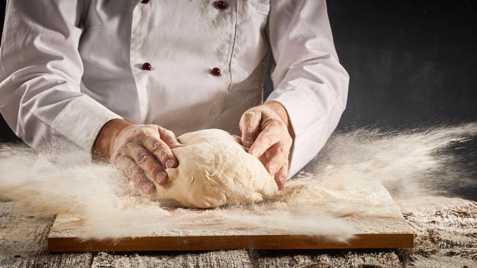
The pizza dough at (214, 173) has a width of 22 centimetres.
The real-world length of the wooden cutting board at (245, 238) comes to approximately 67 centimetres.
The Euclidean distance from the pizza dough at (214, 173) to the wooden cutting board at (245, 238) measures 19 centimetres.
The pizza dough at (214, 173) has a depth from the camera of 154 centimetres.
